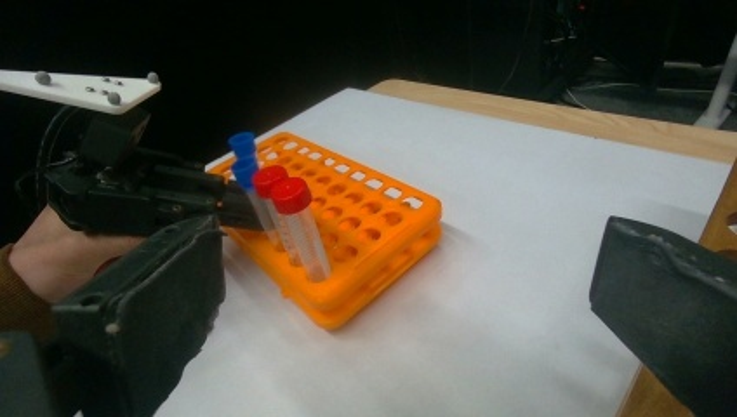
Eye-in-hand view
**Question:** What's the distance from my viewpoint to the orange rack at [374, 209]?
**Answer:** Around 0.305 metres

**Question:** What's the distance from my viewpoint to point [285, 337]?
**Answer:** Around 0.275 metres

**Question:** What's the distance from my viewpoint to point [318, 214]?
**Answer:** Around 0.302 metres

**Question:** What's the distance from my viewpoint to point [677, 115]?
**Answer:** Around 1.454 metres

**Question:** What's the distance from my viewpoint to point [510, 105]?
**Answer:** Around 0.524 metres

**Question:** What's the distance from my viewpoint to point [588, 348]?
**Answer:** Around 0.225 metres

